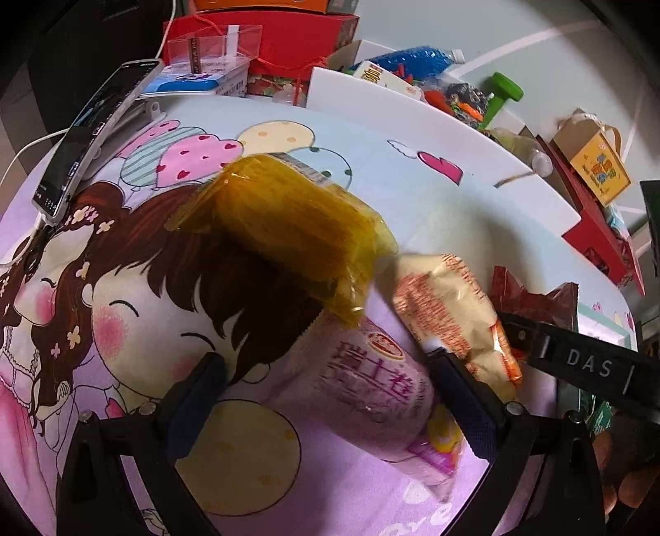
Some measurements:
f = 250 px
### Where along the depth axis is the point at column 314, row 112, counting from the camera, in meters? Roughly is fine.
0.20 meters.

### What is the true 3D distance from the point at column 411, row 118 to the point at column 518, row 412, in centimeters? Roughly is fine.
They're about 26 centimeters apart.

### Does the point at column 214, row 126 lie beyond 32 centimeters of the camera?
no

